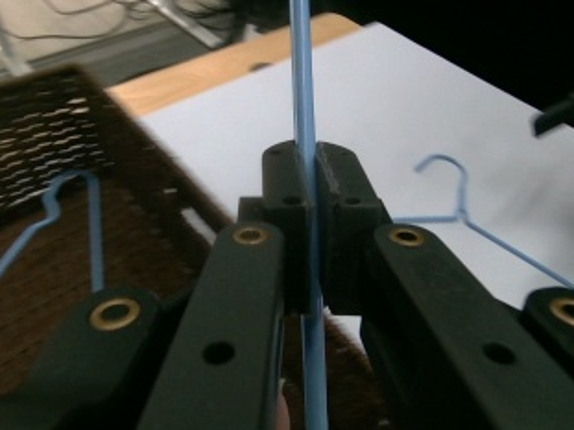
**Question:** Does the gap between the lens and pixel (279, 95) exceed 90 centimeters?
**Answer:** No

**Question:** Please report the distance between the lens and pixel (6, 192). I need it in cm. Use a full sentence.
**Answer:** In this image, the depth of pixel (6, 192) is roughly 34.4 centimeters.

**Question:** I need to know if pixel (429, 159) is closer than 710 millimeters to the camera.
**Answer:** Yes

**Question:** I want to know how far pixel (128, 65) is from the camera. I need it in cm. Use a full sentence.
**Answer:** The estimated depth of pixel (128, 65) from the camera is 167.8 centimeters.

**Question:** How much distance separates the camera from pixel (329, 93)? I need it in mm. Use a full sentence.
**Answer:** The z-distance from the camera to pixel (329, 93) is 542 millimeters.

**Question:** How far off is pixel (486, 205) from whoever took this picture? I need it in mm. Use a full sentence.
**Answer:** The z-distance from the camera to pixel (486, 205) is 445 millimeters.

